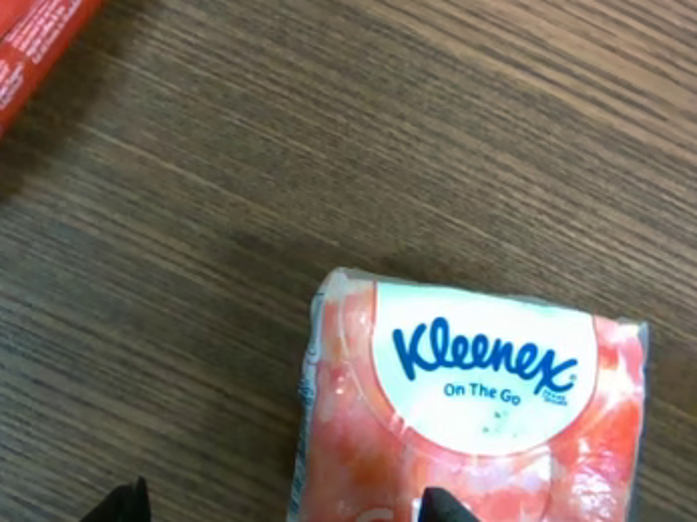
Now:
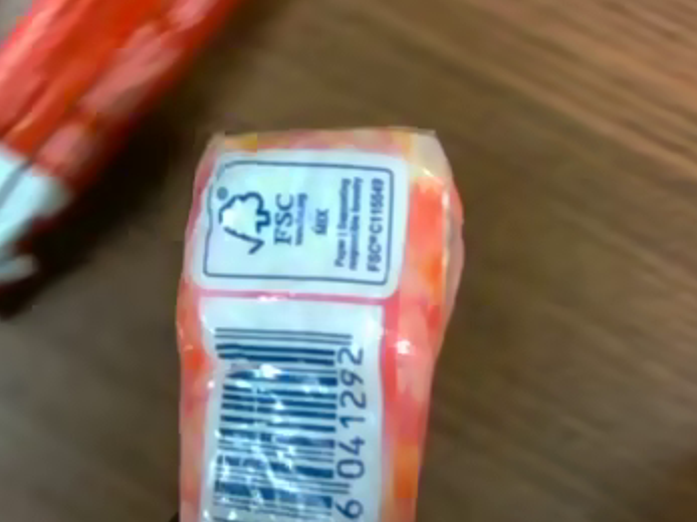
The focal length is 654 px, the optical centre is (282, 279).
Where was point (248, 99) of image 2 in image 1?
[157, 37]
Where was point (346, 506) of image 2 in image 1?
moved
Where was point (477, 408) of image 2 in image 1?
hidden
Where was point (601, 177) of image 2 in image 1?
[462, 94]
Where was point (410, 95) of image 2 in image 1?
[298, 30]
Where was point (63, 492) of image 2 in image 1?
[12, 398]
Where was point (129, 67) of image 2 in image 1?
[46, 8]
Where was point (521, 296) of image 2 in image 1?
[401, 197]
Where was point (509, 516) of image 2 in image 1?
hidden
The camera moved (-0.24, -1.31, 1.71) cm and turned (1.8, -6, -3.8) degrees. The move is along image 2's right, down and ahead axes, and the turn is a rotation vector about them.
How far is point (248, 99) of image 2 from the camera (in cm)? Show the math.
In image 1: (157, 37)
Lens distortion: small
With the camera's turn undone = (157, 37) rotated by (-1.8, 6, 3.8) degrees = (243, 58)
Disparity in y = 58 - 99 = -41 px
Pixels from centre = 58 - 279 = -221 px
Depth = (focal length × move down - pixels from centre × move ahead) / disparity = (654 × (-1.31) - (-221) × 1.71) / (-41) = (-856.74 - (-377.91)) / (-41) = -478.83 / (-41) = 11.7 cm
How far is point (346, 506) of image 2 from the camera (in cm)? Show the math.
In image 1: it moved, so can't triangulate
Depth by eye ≈ 6.3 cm
